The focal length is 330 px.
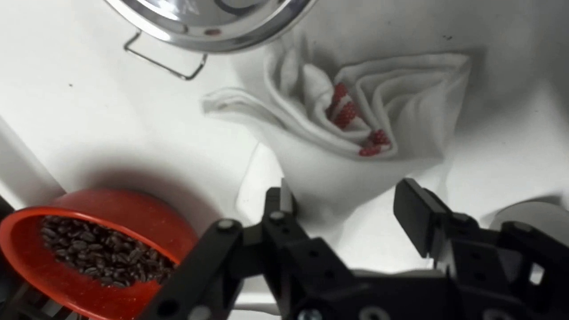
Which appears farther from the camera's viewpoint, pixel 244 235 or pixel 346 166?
pixel 346 166

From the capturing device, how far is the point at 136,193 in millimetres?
250

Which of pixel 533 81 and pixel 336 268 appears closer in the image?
pixel 336 268

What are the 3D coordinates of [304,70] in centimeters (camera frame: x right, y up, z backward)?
(1.0, 4.3, -15.6)

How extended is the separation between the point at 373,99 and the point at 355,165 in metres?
0.038

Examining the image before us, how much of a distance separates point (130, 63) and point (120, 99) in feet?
0.097

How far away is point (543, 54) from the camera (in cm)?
15.2

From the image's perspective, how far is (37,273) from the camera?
272 mm

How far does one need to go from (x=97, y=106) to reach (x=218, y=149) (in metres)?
0.085

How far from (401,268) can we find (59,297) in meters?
0.292

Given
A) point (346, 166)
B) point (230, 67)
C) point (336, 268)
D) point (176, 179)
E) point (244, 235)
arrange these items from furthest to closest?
point (176, 179), point (230, 67), point (346, 166), point (244, 235), point (336, 268)

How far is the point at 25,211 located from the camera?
207mm

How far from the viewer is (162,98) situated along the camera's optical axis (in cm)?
20.4

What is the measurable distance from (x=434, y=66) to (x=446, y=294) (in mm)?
113

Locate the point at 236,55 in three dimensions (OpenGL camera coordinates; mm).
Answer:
(-26, 57, -178)

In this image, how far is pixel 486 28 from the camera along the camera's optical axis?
150 millimetres

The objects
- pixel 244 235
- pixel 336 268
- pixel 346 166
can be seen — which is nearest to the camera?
pixel 336 268

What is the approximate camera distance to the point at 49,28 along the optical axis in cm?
18.7

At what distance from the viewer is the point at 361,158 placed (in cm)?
14.1

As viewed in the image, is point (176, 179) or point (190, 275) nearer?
point (190, 275)

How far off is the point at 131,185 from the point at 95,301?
12.2 cm

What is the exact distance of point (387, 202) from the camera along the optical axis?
0.225m

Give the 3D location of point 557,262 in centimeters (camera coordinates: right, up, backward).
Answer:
(8.0, -3.0, -9.6)
